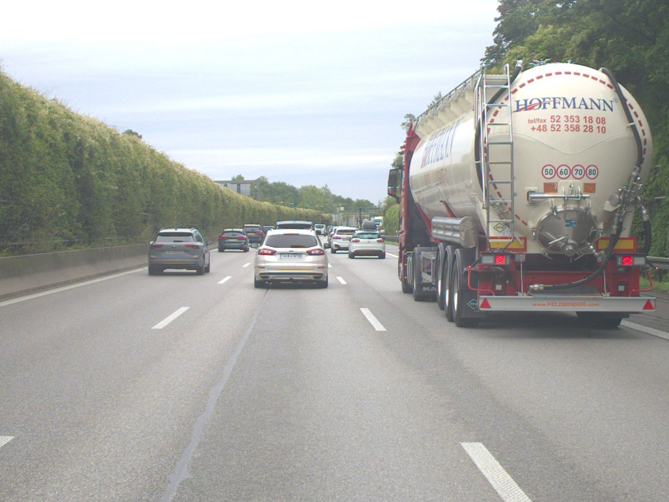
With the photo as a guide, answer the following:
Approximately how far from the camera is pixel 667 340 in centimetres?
2013

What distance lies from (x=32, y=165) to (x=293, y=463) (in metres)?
26.0

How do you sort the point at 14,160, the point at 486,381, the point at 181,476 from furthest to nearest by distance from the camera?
the point at 14,160 → the point at 486,381 → the point at 181,476

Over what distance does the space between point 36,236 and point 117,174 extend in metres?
14.2

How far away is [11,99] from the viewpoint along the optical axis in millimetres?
32248

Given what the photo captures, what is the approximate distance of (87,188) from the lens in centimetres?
4356

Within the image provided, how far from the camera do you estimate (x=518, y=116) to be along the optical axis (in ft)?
63.9

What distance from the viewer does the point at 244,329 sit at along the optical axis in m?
21.6

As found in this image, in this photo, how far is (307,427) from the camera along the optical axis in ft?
37.4

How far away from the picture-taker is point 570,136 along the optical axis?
19.2 metres

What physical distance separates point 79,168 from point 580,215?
24.7 m

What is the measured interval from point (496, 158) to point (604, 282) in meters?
2.18

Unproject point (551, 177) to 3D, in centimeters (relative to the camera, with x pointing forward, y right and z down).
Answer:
(1934, 279, -94)

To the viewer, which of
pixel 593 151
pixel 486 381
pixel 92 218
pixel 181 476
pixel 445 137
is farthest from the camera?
pixel 92 218

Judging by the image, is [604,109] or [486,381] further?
[604,109]

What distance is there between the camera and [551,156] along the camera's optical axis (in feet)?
63.4

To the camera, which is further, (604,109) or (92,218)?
(92,218)

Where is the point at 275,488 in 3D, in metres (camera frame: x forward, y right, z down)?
(8.77, -0.35, 1.37)

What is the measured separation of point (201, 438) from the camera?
10792 millimetres

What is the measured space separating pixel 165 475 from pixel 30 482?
32.5 inches

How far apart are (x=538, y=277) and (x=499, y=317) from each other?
1.11 m

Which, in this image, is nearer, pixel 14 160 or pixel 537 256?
pixel 537 256

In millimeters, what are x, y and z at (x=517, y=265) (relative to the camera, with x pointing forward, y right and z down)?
(19443, 2360, 186)
